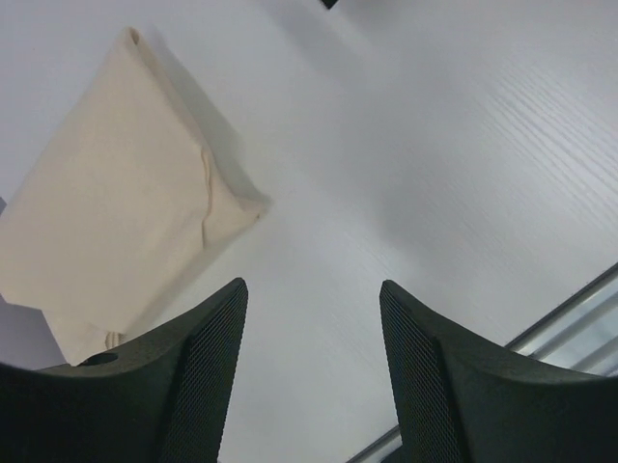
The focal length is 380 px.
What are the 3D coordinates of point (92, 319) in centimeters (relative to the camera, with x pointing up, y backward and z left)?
(-9.1, -39.6, 23.7)

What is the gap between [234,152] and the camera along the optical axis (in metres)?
0.403

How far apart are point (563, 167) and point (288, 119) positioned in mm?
256

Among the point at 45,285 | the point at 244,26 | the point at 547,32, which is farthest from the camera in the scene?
the point at 45,285

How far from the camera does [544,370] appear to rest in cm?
6.7

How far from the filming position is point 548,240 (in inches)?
13.05

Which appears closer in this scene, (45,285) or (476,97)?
(476,97)

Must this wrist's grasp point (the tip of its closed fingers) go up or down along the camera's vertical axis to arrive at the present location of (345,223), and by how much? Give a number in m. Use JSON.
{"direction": "up", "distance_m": 0.031}

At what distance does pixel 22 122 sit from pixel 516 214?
0.587m

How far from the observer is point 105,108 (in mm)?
378

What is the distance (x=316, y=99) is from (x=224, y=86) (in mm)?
103

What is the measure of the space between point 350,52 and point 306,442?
16.36 inches

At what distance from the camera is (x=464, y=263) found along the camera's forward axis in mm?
353

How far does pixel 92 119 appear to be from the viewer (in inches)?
15.17

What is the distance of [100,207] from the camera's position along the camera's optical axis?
1.272 ft

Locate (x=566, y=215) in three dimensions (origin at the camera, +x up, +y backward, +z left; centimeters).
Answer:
(1.6, -32.5, -21.9)

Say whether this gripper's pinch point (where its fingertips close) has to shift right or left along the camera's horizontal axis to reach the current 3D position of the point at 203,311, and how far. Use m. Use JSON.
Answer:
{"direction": "left", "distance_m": 0.031}

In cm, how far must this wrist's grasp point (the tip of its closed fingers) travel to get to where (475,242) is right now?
25.0

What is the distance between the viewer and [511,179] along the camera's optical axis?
0.333 m

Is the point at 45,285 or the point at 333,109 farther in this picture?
the point at 45,285

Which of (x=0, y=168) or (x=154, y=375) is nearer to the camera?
(x=154, y=375)

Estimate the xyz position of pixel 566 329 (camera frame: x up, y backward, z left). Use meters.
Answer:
(-0.086, -0.335, -0.226)

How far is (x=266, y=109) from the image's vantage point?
388 millimetres

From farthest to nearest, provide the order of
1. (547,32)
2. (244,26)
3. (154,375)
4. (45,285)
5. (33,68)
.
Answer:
(33,68) → (45,285) → (244,26) → (547,32) → (154,375)

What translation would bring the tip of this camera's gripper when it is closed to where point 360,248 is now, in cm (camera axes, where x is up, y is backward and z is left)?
(0.6, -23.0, -4.6)

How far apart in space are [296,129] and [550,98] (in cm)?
22.9
